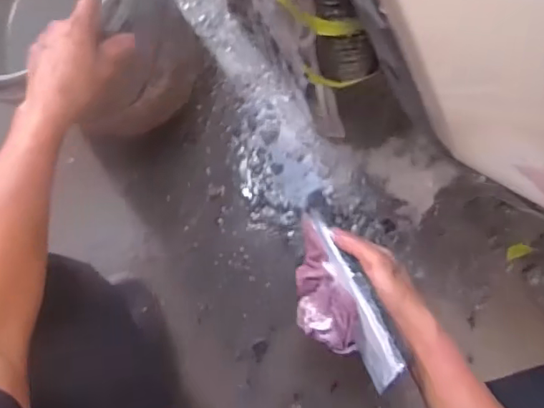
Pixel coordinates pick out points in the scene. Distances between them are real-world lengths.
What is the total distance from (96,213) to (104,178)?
0.206 ft

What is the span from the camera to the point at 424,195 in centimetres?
87.3

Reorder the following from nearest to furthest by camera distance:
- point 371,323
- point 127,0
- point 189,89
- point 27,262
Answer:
1. point 27,262
2. point 371,323
3. point 127,0
4. point 189,89

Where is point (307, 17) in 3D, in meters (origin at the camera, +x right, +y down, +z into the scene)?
(0.033, -0.176, 0.516)

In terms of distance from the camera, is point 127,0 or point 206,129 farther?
point 206,129

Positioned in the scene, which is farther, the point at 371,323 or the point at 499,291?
the point at 499,291

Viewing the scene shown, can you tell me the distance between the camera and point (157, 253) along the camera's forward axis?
942 millimetres

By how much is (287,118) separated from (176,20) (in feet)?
0.772

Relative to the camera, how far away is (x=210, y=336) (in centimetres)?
91.5

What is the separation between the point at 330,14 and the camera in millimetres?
502

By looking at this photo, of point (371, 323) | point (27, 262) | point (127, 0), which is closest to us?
point (27, 262)

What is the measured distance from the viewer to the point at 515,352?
830mm

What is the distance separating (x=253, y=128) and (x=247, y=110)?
0.033 m

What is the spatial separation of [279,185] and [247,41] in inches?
10.00

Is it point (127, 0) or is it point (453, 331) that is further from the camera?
point (453, 331)

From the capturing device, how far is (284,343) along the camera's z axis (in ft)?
2.902

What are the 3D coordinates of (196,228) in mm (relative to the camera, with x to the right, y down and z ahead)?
(-131, 43, 937)

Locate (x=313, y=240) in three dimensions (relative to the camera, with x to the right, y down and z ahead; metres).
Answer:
(0.048, 0.044, 0.641)

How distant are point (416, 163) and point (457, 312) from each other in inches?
9.62

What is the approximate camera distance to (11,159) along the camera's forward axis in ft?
1.547

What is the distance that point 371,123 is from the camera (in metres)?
0.891

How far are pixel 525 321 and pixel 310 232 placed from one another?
0.417 metres

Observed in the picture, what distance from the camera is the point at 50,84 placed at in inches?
20.35
